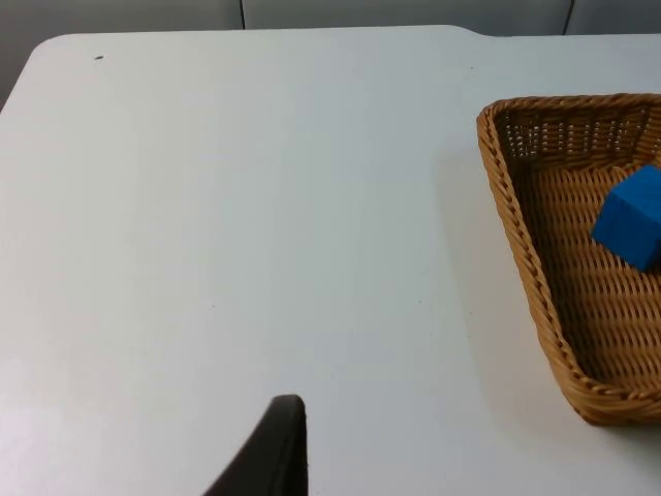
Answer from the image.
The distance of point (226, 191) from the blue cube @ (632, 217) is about 34 cm.
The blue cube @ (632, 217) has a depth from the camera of 48 cm.
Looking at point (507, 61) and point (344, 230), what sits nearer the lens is point (344, 230).
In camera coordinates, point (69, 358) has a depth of 47 cm.
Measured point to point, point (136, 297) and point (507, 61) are 48 cm apart.
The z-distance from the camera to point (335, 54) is 73 cm.
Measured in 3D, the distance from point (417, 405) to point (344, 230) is 17 cm.
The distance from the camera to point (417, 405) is 44 cm.
